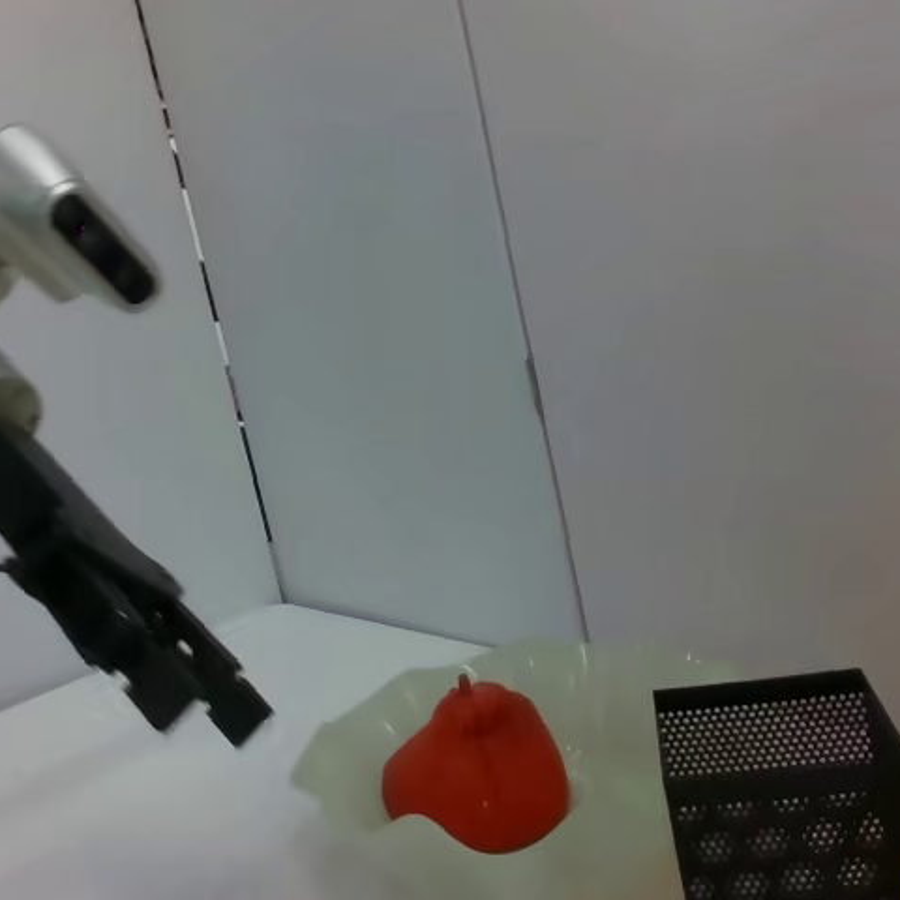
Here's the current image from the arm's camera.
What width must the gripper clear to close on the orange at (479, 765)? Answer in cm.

~7.9 cm

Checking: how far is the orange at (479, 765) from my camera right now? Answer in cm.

~53.2 cm

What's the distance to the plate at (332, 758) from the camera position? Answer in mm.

~566 mm

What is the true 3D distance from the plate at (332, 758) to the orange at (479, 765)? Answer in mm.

~77 mm

